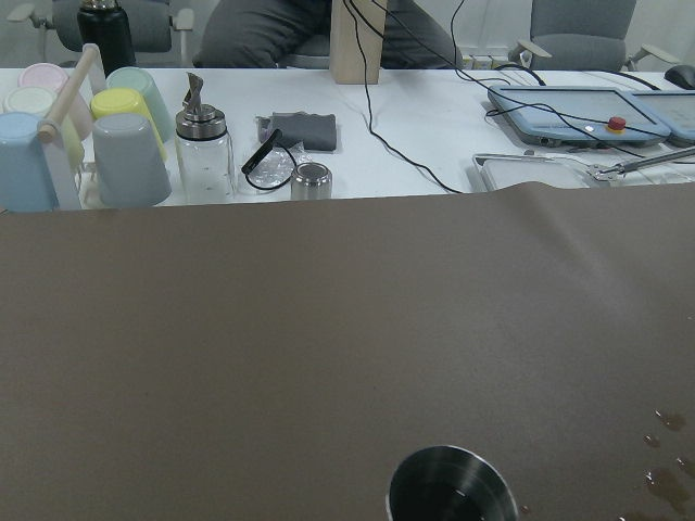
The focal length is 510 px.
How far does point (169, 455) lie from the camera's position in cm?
30.6

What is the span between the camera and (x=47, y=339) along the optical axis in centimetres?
36.6

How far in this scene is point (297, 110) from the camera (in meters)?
0.955

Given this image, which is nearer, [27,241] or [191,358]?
[191,358]

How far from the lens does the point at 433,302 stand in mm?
426

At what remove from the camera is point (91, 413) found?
1.061 ft

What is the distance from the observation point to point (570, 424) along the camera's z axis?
344 mm

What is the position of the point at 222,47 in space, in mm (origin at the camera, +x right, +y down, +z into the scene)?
(-277, -475, 1108)

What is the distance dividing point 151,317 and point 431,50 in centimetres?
108.2

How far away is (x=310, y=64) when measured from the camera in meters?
1.268

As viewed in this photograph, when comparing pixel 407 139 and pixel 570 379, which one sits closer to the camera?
pixel 570 379

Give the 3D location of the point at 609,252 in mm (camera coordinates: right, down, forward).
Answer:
(259, -11, 499)

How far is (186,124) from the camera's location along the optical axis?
0.512 metres

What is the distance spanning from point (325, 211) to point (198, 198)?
0.478 ft

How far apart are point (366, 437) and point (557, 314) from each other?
20.7 cm

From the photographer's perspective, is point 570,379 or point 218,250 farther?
point 218,250

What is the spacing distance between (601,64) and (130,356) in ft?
7.171

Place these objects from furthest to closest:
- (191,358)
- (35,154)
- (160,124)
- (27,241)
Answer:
(160,124), (35,154), (27,241), (191,358)

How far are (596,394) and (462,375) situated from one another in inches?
3.85

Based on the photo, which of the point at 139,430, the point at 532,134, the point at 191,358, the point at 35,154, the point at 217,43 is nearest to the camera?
the point at 139,430

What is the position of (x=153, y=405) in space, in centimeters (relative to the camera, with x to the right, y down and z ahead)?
(-12.7, 9.3, 33.1)

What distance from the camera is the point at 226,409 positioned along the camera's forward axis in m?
0.333

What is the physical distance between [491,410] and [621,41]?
218.1cm
